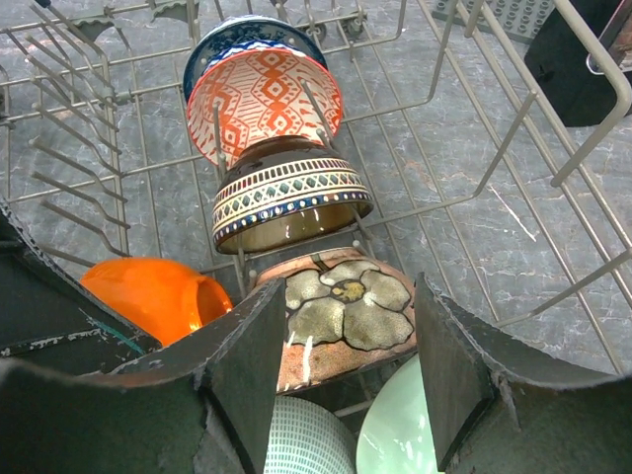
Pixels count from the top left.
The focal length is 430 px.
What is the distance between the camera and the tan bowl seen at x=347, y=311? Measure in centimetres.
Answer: It's roughly 21 cm from the lens.
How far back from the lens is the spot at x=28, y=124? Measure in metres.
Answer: 0.46 m, roughly.
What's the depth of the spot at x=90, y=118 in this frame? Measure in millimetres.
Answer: About 462 mm.
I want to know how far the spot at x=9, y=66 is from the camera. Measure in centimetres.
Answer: 50 cm, roughly.
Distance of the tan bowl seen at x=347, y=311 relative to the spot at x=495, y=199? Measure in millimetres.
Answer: approx 248 mm
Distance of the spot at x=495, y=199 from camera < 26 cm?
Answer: no
